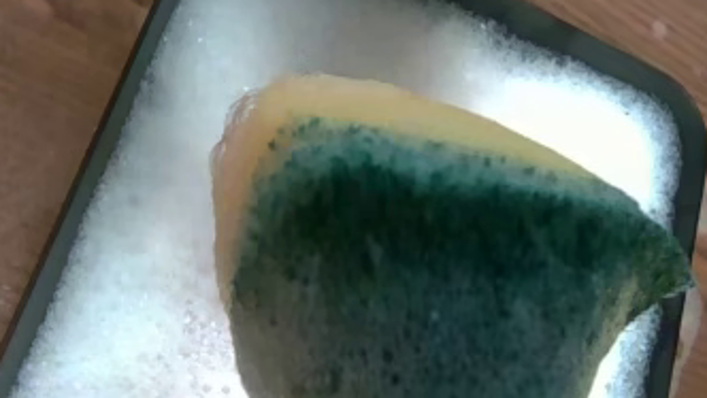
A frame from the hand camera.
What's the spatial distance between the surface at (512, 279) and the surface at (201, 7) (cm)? Approximately 16.3 cm.
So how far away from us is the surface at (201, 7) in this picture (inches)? Approximately 8.0 in.
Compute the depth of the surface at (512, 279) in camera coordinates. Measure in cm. Approximately 6.4 cm.
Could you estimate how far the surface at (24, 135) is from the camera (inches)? Approximately 8.3 in.
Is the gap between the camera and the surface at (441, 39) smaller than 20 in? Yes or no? Yes.
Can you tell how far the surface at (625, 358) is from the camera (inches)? Approximately 8.7 in.
